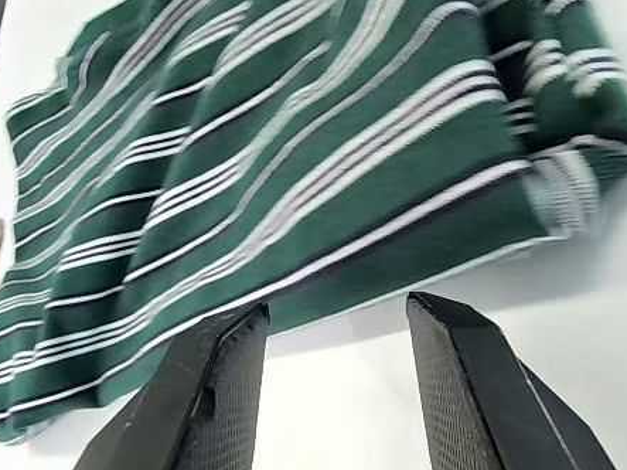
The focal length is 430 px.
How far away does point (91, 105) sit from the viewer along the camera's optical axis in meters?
0.31

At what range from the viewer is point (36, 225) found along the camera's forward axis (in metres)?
0.32

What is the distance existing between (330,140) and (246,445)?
0.318 ft

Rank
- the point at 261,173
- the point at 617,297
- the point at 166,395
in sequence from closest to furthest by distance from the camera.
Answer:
the point at 166,395
the point at 617,297
the point at 261,173

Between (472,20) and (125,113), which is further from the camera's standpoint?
(125,113)

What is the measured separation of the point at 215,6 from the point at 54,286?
166 millimetres

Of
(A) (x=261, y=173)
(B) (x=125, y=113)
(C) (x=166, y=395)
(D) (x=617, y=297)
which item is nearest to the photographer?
(C) (x=166, y=395)

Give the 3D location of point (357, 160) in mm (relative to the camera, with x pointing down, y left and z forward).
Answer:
(-21, -13, 130)

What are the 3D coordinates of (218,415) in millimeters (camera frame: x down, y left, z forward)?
(28, 15, 63)

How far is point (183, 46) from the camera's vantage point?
238 mm

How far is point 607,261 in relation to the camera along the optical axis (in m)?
0.10

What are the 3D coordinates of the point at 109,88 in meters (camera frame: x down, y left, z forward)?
(-0.094, 0.134, 0.296)

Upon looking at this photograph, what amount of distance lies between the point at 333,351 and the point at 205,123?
117 mm

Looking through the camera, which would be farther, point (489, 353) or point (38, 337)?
point (38, 337)

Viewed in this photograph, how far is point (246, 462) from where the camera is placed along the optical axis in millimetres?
77

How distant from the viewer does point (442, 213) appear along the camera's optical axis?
109mm

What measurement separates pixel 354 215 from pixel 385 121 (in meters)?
0.03

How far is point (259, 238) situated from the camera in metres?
0.15

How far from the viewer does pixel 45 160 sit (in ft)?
1.11

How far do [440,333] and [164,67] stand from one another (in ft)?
0.76

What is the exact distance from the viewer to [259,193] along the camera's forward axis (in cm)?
16.3

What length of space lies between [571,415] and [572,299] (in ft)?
0.19

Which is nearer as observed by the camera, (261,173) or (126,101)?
(261,173)
